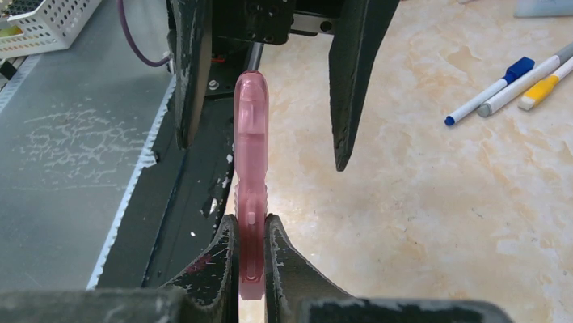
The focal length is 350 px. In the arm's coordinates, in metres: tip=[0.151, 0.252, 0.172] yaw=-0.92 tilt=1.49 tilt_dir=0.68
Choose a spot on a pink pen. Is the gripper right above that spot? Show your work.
Pink pen: pixel (251, 104)
Where the gripper would land: (255, 224)
Offset right in the image: about 0.011 m
Offset up in the image: about 0.026 m
Image right, in the arm's axes = (cos(yaw), sin(yaw)) = (cos(-0.92), sin(-0.92)) = (0.606, -0.796)
Image up, in the arm's axes = (-sin(yaw), cos(yaw)) = (0.796, 0.606)
Move = offset right * image right + offset up * image up = 0.011 * (0.606, -0.796) + 0.026 * (0.796, 0.606) = (0.027, 0.007) m
New position = tip + move = (0.151, 0.252) + (0.027, 0.007) = (0.178, 0.259) m
Length of the move = sqrt(0.027^2 + 0.007^2) = 0.028 m
Lined up (within 0.02 m)? 0.028 >= 0.02, so no
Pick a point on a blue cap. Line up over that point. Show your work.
Blue cap: pixel (523, 65)
Where the gripper would land: (255, 224)
Offset right in the image: about 0.225 m
Offset up in the image: about 0.211 m
Image right, in the arm's axes = (cos(yaw), sin(yaw)) = (cos(-0.92), sin(-0.92)) = (0.606, -0.796)
Image up, in the arm's axes = (-sin(yaw), cos(yaw)) = (0.796, 0.606)
Move = offset right * image right + offset up * image up = 0.225 * (0.606, -0.796) + 0.211 * (0.796, 0.606) = (0.304, -0.051) m
New position = tip + move = (0.151, 0.252) + (0.304, -0.051) = (0.455, 0.201) m
Length of the move = sqrt(0.304^2 + (-0.051)^2) = 0.308 m
Already lined up (within 0.02 m)? 0.308 >= 0.02, so no
